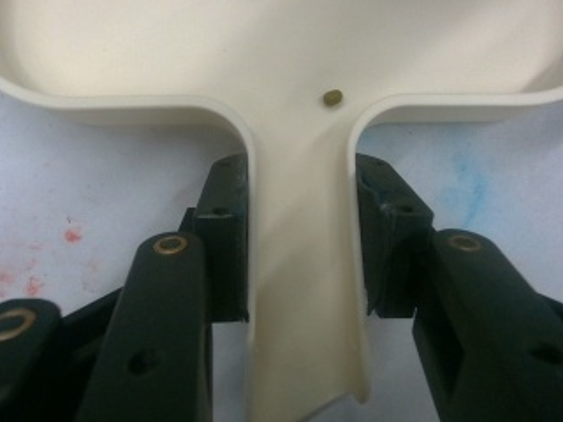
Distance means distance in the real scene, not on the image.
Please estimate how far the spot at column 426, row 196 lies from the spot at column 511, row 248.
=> ~28 mm
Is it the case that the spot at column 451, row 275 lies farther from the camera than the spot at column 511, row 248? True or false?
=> false
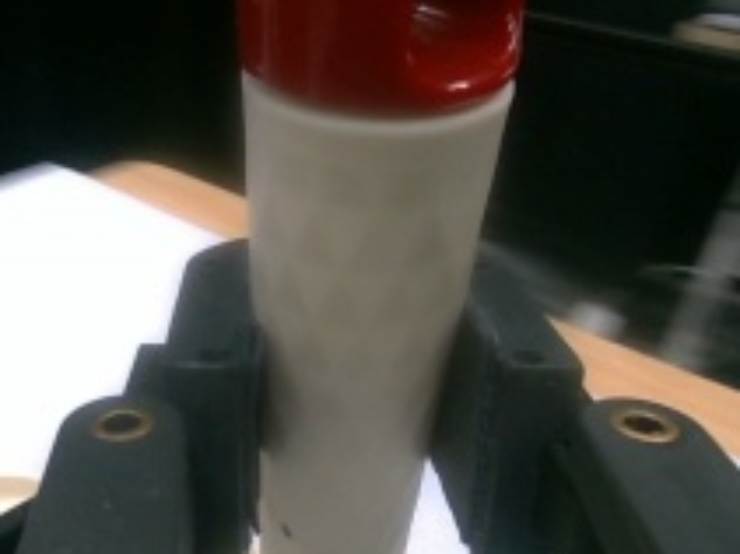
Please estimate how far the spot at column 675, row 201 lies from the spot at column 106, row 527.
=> ~1743 mm
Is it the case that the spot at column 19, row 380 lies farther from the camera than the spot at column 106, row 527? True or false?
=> true
